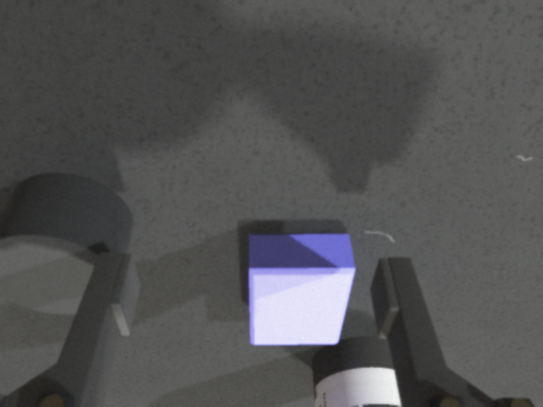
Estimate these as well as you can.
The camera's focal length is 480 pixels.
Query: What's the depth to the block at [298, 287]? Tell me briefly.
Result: 162 millimeters.
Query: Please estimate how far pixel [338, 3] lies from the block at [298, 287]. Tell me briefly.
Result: It's about 90 millimeters.
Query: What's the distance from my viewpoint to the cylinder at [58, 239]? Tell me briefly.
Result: 130 millimeters or so.
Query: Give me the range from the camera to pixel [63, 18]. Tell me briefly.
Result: 113 millimeters or so.
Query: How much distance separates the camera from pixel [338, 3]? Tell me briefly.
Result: Estimated at 112 millimeters.
